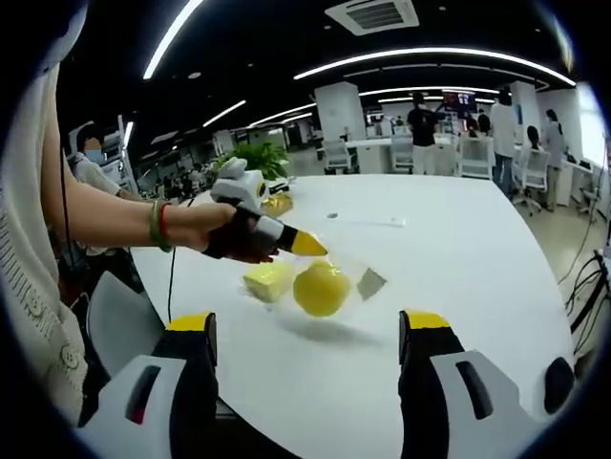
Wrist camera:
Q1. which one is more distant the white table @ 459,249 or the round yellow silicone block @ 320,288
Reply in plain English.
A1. Of the pair the white table @ 459,249 and the round yellow silicone block @ 320,288, the one farther out is the white table.

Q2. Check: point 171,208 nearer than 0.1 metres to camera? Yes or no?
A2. no

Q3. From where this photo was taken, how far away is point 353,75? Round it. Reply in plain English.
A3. From where the picture was taken, point 353,75 is about 4.3 metres away.

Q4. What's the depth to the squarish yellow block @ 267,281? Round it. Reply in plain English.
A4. The estimated depth of the squarish yellow block @ 267,281 from the camera is 0.4 metres.

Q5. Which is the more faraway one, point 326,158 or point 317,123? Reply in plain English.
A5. Of the two, point 326,158 and point 317,123, the farther is point 317,123.

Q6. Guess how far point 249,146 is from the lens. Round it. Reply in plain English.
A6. From the lens, point 249,146 is about 0.9 metres away.

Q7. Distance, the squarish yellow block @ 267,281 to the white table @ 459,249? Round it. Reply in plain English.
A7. Between the squarish yellow block @ 267,281 and the white table @ 459,249, the distance is 0.4 metres.

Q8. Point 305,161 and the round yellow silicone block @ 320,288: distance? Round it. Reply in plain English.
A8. The distance from point 305,161 to the round yellow silicone block @ 320,288 is 5.1 metres.

